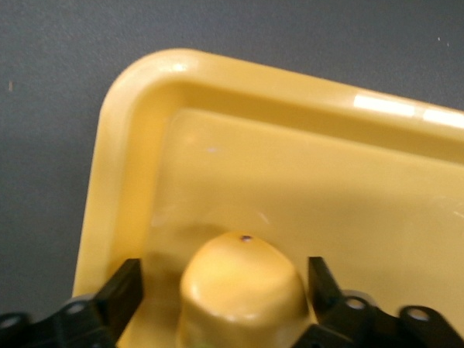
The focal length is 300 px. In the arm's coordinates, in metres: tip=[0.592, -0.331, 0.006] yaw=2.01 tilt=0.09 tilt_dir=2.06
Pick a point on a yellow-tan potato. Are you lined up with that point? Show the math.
Yellow-tan potato: pixel (242, 287)
Spot straight below the gripper: (226, 278)
Gap right in the image ≈ 0.006 m
Gap up in the image ≈ 0.011 m, ignoring height (the point only appears below the landing spot because of the viewpoint)
Image right, in the arm's axes = (cos(yaw), sin(yaw)) = (cos(2.01), sin(2.01)) = (-0.425, 0.905)
Image up, in the arm's axes = (-sin(yaw), cos(yaw)) = (-0.905, -0.425)
Move = gap right × image right + gap up × image up = 0.006 × (-0.425, 0.905) + 0.011 × (-0.905, -0.425) = (-0.013, 0.001) m
New position = tip + move = (0.592, -0.331) + (-0.013, 0.001) = (0.579, -0.330) m
Length of the move = √((-0.013)² + 0.001²) = 0.013 m
Lined up (within 0.02 m)? 0.013 < 0.02, so yes
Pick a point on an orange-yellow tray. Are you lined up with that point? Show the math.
Orange-yellow tray: pixel (135, 170)
Spot straight below the gripper: (226, 278)
Gap right in the image ≈ -0.044 m
Gap up in the image ≈ 0.062 m
Image right, in the arm's axes = (cos(yaw), sin(yaw)) = (cos(2.01), sin(2.01)) = (-0.425, 0.905)
Image up, in the arm's axes = (-sin(yaw), cos(yaw)) = (-0.905, -0.425)
Move = gap right × image right + gap up × image up = -0.044 × (-0.425, 0.905) + 0.062 × (-0.905, -0.425) = (-0.037, -0.066) m
New position = tip + move = (0.592, -0.331) + (-0.037, -0.066) = (0.555, -0.397) m
Length of the move = √((-0.037)² + (-0.066)²) = 0.076 m
Lined up (within 0.02 m)? 0.076 ≥ 0.02, so no
